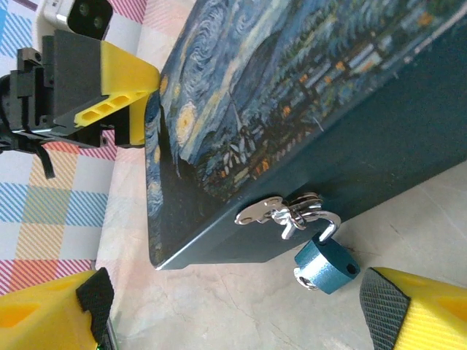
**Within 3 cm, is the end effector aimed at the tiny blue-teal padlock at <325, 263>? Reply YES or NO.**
NO

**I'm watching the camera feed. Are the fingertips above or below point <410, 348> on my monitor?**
The fingertips appear above point <410, 348> in the frame.

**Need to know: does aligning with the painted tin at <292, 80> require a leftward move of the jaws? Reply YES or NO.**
NO

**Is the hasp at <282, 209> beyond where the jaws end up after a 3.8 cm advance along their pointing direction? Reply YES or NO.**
NO

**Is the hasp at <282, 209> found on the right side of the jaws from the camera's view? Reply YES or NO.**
YES

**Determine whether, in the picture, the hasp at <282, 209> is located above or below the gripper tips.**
The hasp at <282, 209> appears above the gripper tips in the picture.

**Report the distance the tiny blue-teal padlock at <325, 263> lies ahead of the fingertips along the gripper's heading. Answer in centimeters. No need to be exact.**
The tiny blue-teal padlock at <325, 263>: 3 cm.

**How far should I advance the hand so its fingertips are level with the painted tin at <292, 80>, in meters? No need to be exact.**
0.02 m forward.

